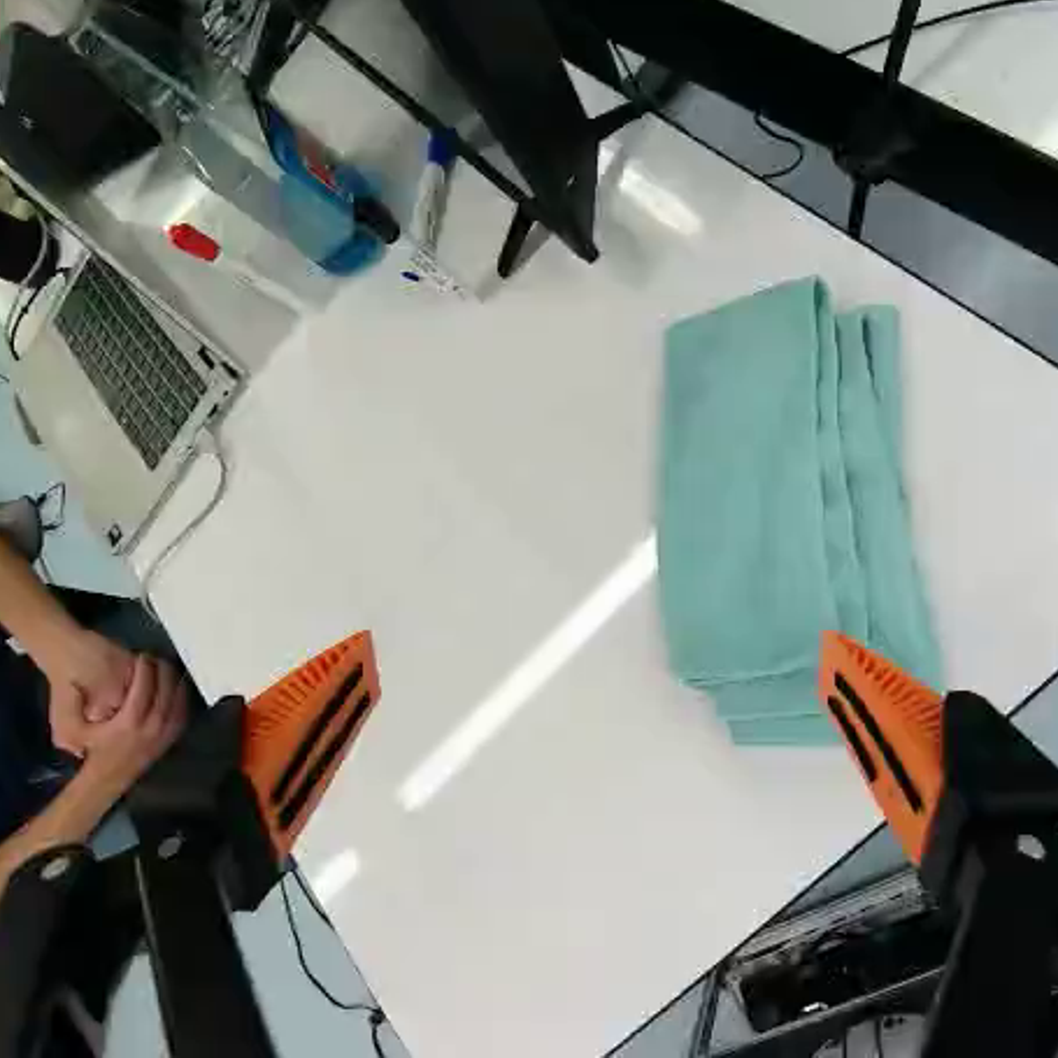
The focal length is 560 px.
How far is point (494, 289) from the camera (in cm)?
43.0
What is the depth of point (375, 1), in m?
0.238
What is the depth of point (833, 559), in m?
0.292
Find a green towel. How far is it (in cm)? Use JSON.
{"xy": [787, 547], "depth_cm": 30.4}
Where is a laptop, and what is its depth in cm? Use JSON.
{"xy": [119, 389], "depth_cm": 55.9}
